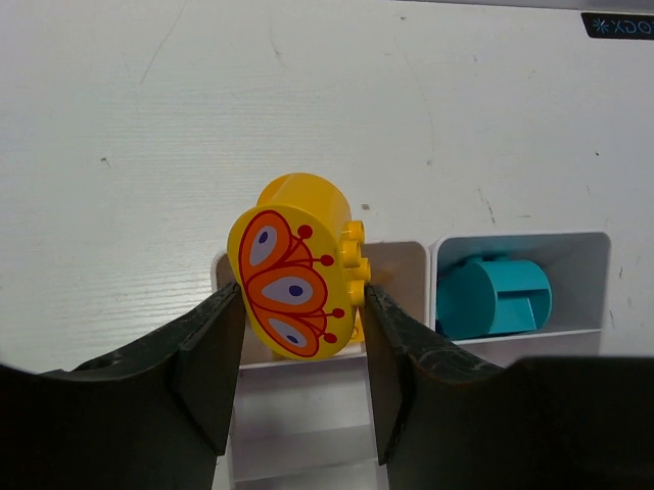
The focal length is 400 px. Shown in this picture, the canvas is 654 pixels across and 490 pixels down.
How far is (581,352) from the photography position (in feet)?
0.710

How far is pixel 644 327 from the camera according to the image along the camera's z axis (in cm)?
33.7

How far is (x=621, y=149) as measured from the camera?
1.267 ft

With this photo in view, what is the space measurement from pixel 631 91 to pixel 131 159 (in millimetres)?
487

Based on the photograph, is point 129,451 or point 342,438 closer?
point 129,451

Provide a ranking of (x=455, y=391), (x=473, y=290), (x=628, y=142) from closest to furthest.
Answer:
(x=455, y=391) → (x=473, y=290) → (x=628, y=142)

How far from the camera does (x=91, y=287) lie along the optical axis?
11.07 inches

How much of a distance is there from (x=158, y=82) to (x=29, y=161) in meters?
0.117

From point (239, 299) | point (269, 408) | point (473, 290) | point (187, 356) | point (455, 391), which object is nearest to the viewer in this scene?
point (455, 391)

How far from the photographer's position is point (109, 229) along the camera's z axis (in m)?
0.294

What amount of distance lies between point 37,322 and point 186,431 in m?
0.251

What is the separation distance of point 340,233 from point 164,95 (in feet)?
0.884

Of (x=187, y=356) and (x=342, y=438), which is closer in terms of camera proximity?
(x=187, y=356)

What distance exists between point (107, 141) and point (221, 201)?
0.101m

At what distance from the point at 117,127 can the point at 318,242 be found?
266 mm

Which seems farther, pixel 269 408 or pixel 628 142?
pixel 628 142

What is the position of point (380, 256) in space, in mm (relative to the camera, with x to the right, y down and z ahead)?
(30, 4, 194)

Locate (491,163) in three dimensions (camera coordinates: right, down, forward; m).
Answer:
(0.154, -0.076, 0.359)

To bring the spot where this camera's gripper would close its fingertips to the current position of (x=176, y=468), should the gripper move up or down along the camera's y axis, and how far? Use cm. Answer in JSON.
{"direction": "down", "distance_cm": 2.6}

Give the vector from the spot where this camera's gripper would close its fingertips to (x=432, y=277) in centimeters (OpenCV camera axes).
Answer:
(5.7, -0.4, 3.3)

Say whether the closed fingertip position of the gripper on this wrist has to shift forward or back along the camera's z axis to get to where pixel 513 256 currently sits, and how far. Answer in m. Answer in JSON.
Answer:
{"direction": "forward", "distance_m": 0.073}

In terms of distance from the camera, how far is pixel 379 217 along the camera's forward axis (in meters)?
0.328

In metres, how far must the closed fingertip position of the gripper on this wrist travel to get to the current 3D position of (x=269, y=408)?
0.158

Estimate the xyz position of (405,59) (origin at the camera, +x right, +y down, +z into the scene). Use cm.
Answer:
(8.1, -17.9, 37.6)

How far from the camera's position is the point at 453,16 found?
1.312 feet

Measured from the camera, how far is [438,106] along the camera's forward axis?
367mm

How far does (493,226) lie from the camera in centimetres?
34.2
